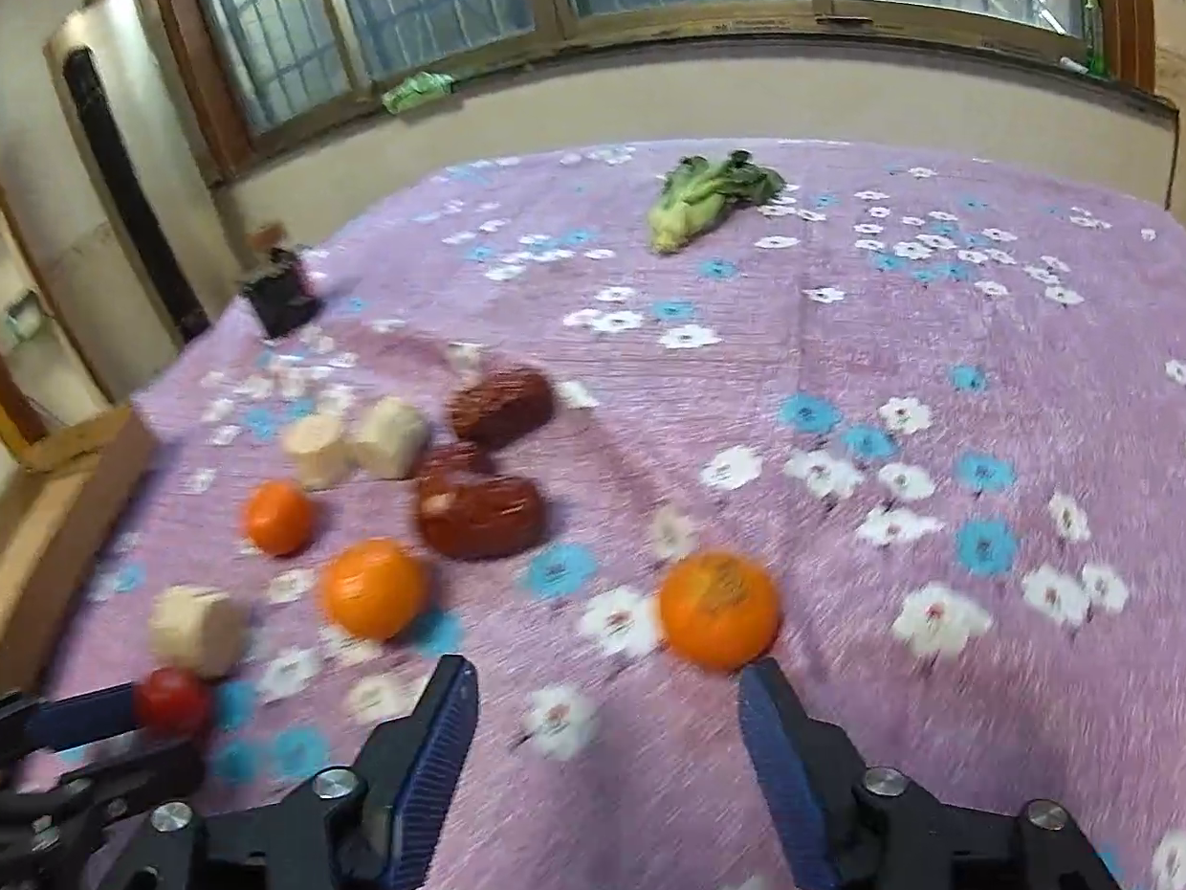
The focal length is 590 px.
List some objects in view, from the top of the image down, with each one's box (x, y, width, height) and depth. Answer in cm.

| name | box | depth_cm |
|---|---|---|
| green leafy vegetable | [648, 150, 135, 104] | 35.6 |
| small black box | [242, 246, 79, 92] | 38.3 |
| dried red date | [448, 367, 106, 82] | 22.8 |
| beige cylindrical piece | [353, 396, 76, 83] | 23.0 |
| beige cylindrical piece | [281, 413, 73, 79] | 24.2 |
| orange fruit | [242, 479, 73, 78] | 21.5 |
| orange fruit | [321, 538, 108, 102] | 17.1 |
| orange fruit | [658, 551, 123, 121] | 14.4 |
| beige cylindrical piece | [149, 586, 99, 93] | 17.5 |

